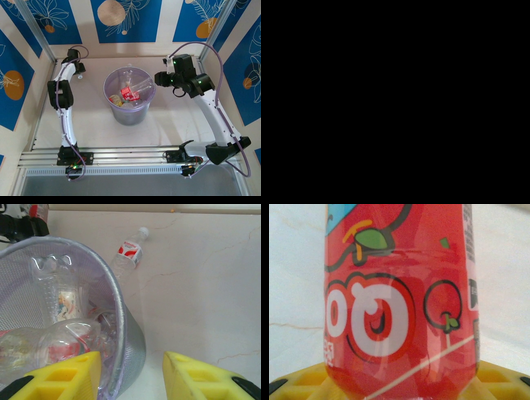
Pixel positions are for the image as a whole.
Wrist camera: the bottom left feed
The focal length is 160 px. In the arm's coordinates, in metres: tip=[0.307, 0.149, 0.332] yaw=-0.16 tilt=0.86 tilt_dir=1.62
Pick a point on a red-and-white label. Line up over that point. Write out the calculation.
Red-and-white label: at (129, 253)
Spot straight below the gripper: (162, 362)
Offset right in the picture ≈ -0.065 m
Offset up in the picture ≈ 0.280 m
Picture right, in the arm's axes = (cos(yaw), sin(yaw)) = (cos(-0.16), sin(-0.16)) = (0.987, -0.159)
Picture up, in the arm's axes = (-sin(yaw), cos(yaw)) = (0.159, 0.987)
Move = offset right × picture right + offset up × picture up = -0.065 × (0.987, -0.159) + 0.280 × (0.159, 0.987) = (-0.020, 0.287) m
Target = tip + move = (0.307, 0.149) + (-0.020, 0.287) = (0.287, 0.436) m
Distance to move = √((-0.020)² + 0.287²) = 0.288 m
Lined up already (within 0.02 m)? 0.288 ≥ 0.02, so no
